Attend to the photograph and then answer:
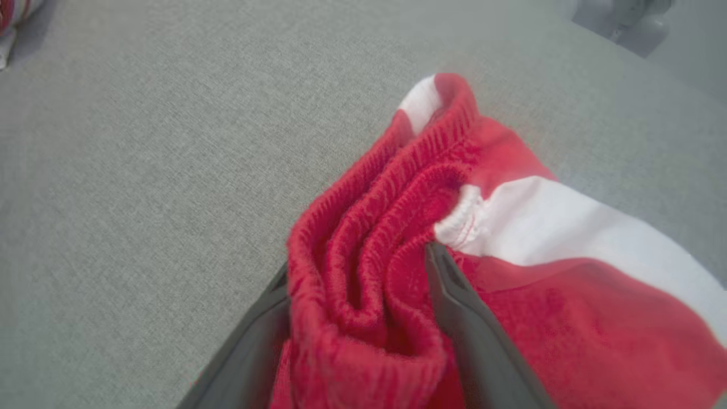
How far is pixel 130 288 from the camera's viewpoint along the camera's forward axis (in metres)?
0.137

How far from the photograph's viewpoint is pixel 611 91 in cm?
15.2

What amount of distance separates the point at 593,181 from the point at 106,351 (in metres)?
0.254

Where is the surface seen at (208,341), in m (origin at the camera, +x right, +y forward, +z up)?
(-0.071, 0.126, -0.052)

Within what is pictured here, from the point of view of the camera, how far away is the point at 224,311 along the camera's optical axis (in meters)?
0.128

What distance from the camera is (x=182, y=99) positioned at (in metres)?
0.163

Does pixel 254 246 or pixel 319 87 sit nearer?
pixel 254 246

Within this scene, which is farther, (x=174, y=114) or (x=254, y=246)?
(x=174, y=114)

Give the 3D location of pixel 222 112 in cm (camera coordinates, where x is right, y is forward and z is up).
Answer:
(-8.1, 15.7, 6.5)

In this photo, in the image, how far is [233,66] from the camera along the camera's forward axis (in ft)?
0.547

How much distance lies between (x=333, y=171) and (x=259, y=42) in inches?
4.10

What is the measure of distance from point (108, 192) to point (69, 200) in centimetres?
2.8

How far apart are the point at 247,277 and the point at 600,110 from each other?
20.3 centimetres

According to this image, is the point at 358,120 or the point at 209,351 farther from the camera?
the point at 358,120

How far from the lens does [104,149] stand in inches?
6.26

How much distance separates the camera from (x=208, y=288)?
0.432ft

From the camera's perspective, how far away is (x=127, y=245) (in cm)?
14.3

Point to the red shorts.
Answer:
[568, 324]
